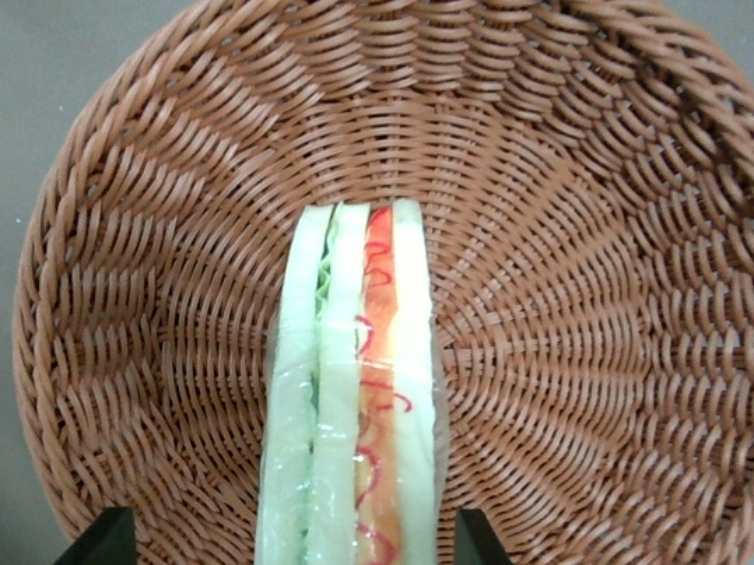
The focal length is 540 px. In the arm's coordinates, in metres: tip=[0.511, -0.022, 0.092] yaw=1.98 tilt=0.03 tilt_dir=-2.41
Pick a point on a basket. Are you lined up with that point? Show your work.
Basket: at (588, 280)
Going straight down, the gripper lands at: (299, 516)
Error right in the picture ≈ 0.118 m
Error up in the picture ≈ 0.068 m
Picture right, in the arm's axes = (cos(yaw), sin(yaw)) = (cos(1.98), sin(1.98)) = (-0.398, 0.917)
Picture up, in the arm's axes = (-sin(yaw), cos(yaw)) = (-0.917, -0.398)
Move = error right · picture right + error up · picture up = 0.118 · (-0.398, 0.917) + 0.068 · (-0.917, -0.398) = (-0.109, 0.081) m
New position = tip + move = (0.511, -0.022) + (-0.109, 0.081) = (0.402, 0.059) m
Distance to move = √((-0.109)² + 0.081²) = 0.136 m
Lined up (within 0.02 m)? 0.136 ≥ 0.02, so no
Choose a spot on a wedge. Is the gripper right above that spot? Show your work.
Wedge: at (350, 448)
Going straight down, the gripper lands at: (299, 516)
Error right in the picture ≈ 0.016 m
Error up in the picture ≈ 0.024 m
Picture right, in the arm's axes = (cos(yaw), sin(yaw)) = (cos(1.98), sin(1.98)) = (-0.398, 0.917)
Picture up, in the arm's axes = (-sin(yaw), cos(yaw)) = (-0.917, -0.398)
Move = error right · picture right + error up · picture up = 0.016 · (-0.398, 0.917) + 0.024 · (-0.917, -0.398) = (-0.028, 0.005) m
New position = tip + move = (0.511, -0.022) + (-0.028, 0.005) = (0.483, -0.017) m
Distance to move = √((-0.028)² + 0.005²) = 0.028 m
Lined up (within 0.02 m)? 0.028 ≥ 0.02, so no
